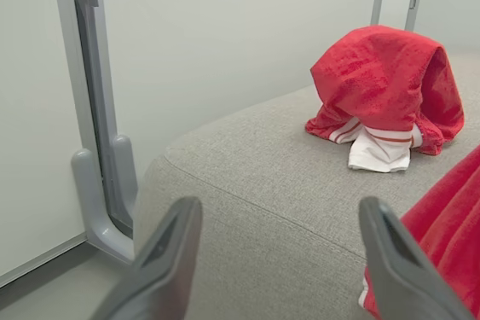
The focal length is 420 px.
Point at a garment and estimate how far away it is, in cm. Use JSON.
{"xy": [382, 74], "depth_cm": 43.7}
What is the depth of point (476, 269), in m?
0.19
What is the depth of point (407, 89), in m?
0.41
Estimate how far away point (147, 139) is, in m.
0.84
